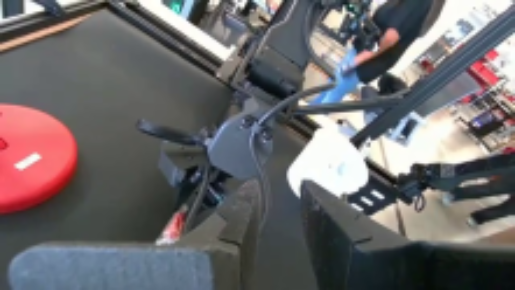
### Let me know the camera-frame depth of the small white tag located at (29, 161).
approximately 12.4 inches

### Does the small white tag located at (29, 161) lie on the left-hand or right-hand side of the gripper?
left

